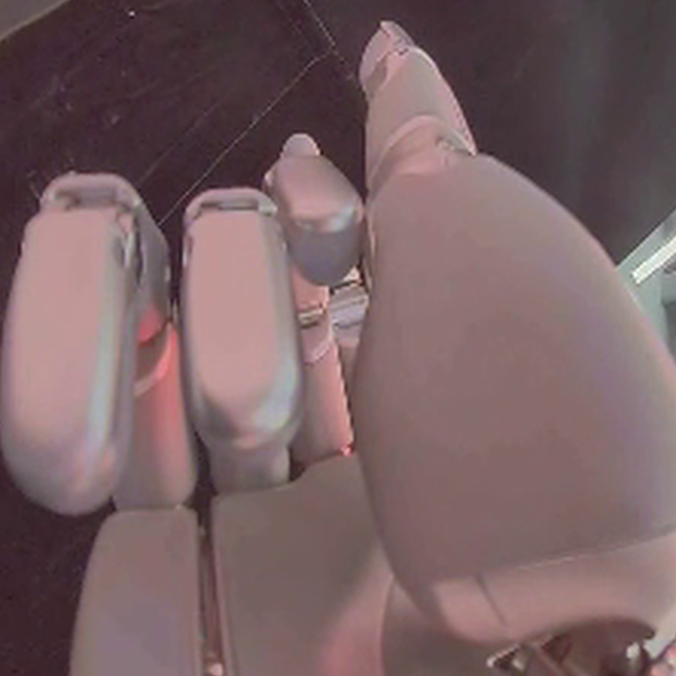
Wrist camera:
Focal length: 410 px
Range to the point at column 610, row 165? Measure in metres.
That's 0.998 m.
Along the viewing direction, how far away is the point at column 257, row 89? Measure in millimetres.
762 mm.
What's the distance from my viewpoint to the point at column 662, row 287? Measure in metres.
Around 2.493 m.
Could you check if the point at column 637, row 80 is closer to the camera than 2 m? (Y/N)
Y
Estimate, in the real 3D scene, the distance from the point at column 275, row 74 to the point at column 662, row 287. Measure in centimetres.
The distance is about 312.5 cm.
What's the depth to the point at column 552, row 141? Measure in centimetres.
It's 99.4 cm away.
